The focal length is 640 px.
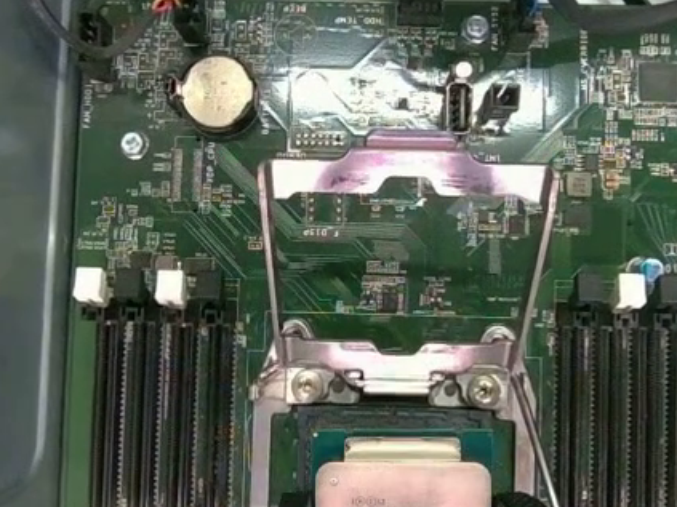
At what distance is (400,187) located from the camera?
170 mm

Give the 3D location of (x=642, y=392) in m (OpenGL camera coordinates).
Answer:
(0.081, -0.037, -0.164)

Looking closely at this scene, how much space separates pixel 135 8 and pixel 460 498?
159 mm

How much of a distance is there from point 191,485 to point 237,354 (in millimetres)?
37

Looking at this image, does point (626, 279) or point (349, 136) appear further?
point (349, 136)

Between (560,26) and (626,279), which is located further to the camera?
(560,26)

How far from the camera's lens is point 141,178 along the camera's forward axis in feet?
0.59

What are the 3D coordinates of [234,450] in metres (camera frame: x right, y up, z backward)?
(-0.028, -0.053, -0.170)

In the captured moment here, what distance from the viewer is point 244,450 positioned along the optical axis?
0.17 m

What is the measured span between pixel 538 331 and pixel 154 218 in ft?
0.36

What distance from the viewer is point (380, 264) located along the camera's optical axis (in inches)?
6.84

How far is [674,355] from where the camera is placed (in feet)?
0.53

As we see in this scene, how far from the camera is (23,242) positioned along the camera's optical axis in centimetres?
16.0

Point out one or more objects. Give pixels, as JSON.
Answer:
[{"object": "cpu cover", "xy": [410, 176]}]

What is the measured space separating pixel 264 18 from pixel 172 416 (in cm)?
11.3

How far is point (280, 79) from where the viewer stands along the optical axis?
180mm

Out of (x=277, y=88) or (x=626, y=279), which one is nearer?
(x=626, y=279)

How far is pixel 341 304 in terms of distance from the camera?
17.3 cm
